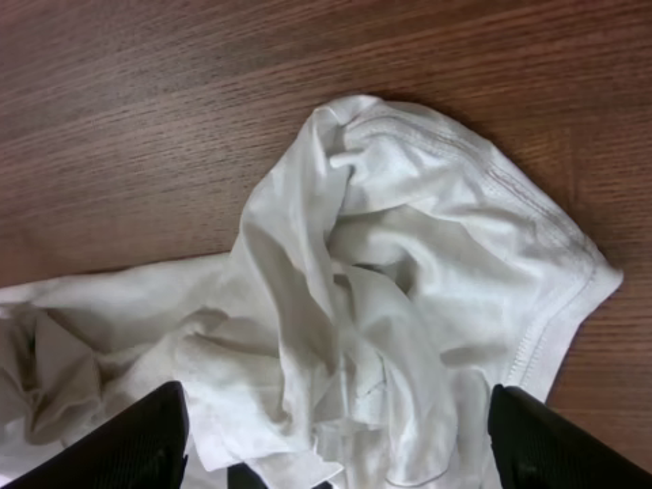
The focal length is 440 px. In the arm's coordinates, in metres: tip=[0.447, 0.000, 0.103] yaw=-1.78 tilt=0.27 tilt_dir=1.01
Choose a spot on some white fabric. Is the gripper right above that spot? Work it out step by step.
White fabric: at (410, 280)
Spot straight below the gripper: (408, 252)
Gap right in the picture ≈ 0.002 m
Gap up in the picture ≈ -0.014 m
Picture right, in the arm's axes = (cos(yaw), sin(yaw)) = (cos(-1.78), sin(-1.78)) = (-0.208, -0.978)
Picture up, in the arm's axes = (-sin(yaw), cos(yaw)) = (0.978, -0.208)
Move = gap right × picture right + gap up × picture up = 0.002 × (-0.208, -0.978) + (-0.014) × (0.978, -0.208) = (-0.014, 0.001) m
Goal = tip + move = (0.447, 0.000) + (-0.014, 0.001) = (0.433, 0.001) m
Distance to move = √((-0.014)² + 0.001²) = 0.014 m
Lined up (within 0.02 m)? 0.014 < 0.02, so yes
